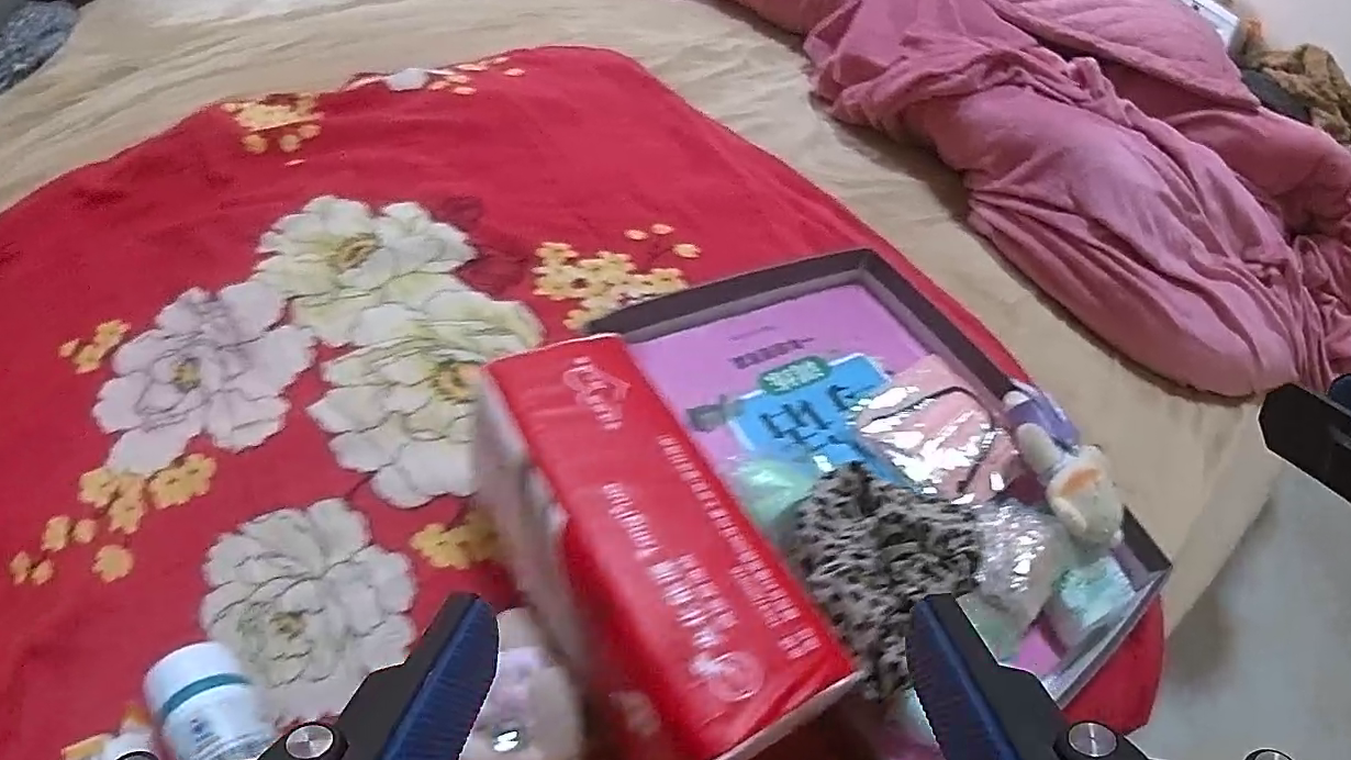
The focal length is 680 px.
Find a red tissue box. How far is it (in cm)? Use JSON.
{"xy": [668, 604], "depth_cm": 21.8}
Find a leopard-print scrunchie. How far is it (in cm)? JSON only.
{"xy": [870, 550], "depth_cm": 26.3}
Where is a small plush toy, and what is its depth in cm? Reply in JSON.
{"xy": [1083, 501], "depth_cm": 30.7}
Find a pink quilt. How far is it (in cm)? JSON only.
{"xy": [1199, 227], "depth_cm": 51.8}
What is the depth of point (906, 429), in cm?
37.3
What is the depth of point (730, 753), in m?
0.189
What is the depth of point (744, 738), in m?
0.193
